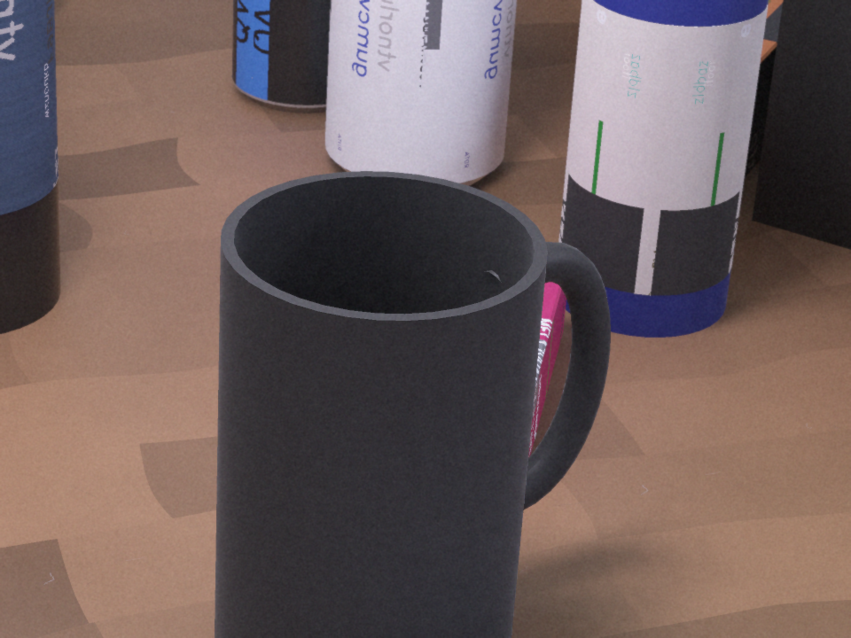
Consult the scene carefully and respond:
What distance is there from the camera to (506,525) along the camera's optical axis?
523 mm

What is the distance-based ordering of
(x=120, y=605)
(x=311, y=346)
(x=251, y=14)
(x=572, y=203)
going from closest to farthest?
(x=311, y=346)
(x=120, y=605)
(x=572, y=203)
(x=251, y=14)

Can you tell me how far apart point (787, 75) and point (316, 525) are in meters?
0.315

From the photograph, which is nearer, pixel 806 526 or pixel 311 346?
pixel 311 346

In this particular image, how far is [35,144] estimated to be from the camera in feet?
2.181

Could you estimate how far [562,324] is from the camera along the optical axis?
2.283 feet

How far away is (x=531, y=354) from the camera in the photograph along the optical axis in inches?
19.95

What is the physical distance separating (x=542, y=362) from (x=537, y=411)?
0.015 meters

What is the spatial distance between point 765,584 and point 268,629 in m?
0.142

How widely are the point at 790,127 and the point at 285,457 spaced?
1.041 ft

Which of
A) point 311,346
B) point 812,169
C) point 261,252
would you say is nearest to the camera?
point 311,346

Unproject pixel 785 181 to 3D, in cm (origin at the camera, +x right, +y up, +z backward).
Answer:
(12.3, 4.7, -76.9)

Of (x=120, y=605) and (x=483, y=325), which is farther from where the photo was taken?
(x=120, y=605)

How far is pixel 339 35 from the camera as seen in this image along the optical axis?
0.768 m

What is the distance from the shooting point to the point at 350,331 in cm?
47.8

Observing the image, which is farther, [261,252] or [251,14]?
[251,14]

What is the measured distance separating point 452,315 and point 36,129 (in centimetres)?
22.5

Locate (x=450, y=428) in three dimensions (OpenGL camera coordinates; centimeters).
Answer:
(0.6, -2.4, -49.4)

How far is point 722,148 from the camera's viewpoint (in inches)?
26.74

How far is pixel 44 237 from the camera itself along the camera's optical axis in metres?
0.683

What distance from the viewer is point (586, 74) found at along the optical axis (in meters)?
0.680

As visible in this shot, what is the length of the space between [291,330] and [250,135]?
345 millimetres

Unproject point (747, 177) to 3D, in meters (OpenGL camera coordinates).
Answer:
(0.116, 0.051, -0.813)
